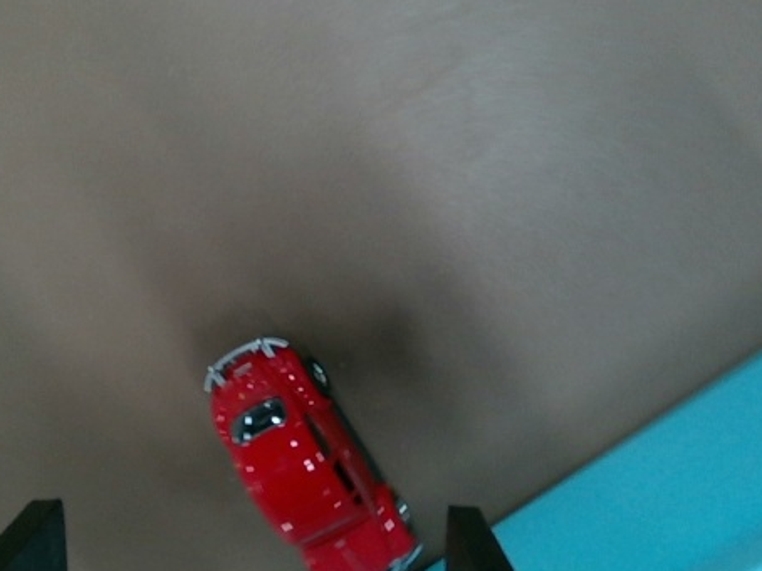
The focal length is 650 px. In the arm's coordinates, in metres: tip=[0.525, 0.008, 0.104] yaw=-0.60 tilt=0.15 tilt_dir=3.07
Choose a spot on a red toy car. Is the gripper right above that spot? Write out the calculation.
Red toy car: pixel (302, 462)
Where the gripper would land: (298, 411)
Gap right in the picture ~ 0.003 m
Gap up in the picture ~ -0.016 m
Picture right, in the arm's axes = (cos(yaw), sin(yaw)) = (cos(-0.60), sin(-0.60)) = (0.825, -0.565)
Picture up, in the arm's axes = (-sin(yaw), cos(yaw)) = (0.565, 0.825)
Move = gap right * picture right + gap up * picture up = 0.003 * (0.825, -0.565) + (-0.016) * (0.565, 0.825) = (-0.007, -0.015) m
Goal = tip + move = (0.525, 0.008) + (-0.007, -0.015) = (0.518, -0.007) m
Length of the move = sqrt((-0.007)**2 + (-0.015)**2) = 0.017 m
Lined up (within 0.02 m)? 0.017 < 0.02, so yes
